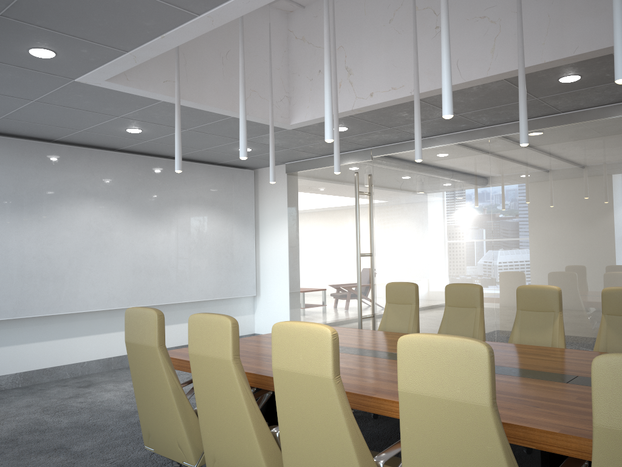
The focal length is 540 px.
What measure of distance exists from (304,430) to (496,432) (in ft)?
3.67

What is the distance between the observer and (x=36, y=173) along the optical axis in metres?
7.61

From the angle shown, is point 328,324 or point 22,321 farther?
point 328,324

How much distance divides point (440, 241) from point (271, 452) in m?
5.41

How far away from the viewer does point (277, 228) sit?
10.4 m

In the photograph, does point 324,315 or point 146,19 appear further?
point 324,315

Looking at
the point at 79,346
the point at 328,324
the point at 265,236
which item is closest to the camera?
the point at 79,346

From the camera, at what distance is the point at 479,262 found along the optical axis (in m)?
7.66

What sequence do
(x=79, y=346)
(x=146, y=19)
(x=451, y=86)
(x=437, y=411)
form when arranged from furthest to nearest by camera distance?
(x=79, y=346) → (x=146, y=19) → (x=451, y=86) → (x=437, y=411)

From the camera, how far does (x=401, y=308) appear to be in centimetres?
643

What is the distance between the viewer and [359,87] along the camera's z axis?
6417mm

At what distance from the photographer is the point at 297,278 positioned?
10.0 meters

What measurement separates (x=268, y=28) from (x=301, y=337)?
17.2 feet

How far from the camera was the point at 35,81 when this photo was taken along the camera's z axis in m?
5.24

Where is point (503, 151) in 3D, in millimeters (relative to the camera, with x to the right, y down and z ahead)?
(2661, -1131, 7455)

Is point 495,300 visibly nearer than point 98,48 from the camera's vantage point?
No

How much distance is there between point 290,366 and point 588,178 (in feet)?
17.9

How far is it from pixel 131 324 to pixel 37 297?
4.42 metres

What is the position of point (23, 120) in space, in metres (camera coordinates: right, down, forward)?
(-3.58, -1.41, 6.72)

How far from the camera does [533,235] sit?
7.17m

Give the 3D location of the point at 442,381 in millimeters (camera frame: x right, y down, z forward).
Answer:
(555, 624, 2272)

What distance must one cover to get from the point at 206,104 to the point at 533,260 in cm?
465

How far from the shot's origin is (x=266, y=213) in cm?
1066
